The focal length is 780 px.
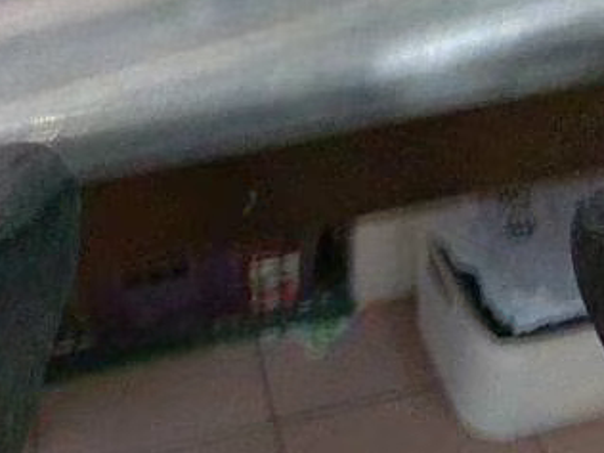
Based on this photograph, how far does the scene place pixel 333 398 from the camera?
0.947 m

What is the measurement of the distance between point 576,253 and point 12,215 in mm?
70

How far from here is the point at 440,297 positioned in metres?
0.838

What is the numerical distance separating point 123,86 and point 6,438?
0.137m

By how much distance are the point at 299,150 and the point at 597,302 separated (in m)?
0.116

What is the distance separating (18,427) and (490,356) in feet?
2.412

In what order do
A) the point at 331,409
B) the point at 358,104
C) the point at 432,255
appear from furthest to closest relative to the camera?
the point at 331,409, the point at 432,255, the point at 358,104

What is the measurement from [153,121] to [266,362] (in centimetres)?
81.5

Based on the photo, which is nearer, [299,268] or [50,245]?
[50,245]

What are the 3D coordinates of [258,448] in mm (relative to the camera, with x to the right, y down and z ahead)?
(-49, 249, 911)

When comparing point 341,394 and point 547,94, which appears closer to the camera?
point 547,94

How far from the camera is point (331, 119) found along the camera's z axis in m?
0.197

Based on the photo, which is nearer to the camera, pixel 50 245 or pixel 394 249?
pixel 50 245

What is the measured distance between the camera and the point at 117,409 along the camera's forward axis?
3.100ft

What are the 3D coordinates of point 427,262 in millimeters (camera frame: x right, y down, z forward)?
(135, 37, 849)

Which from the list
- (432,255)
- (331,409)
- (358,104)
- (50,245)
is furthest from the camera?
(331,409)

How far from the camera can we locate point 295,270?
96.7 cm

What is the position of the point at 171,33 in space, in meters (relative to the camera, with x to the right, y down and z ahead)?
(-0.037, -0.055, 0.217)

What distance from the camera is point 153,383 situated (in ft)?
3.173

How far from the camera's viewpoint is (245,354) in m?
0.991

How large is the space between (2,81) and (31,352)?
14.3cm

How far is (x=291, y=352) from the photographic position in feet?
3.253

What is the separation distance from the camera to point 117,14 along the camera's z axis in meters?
0.226
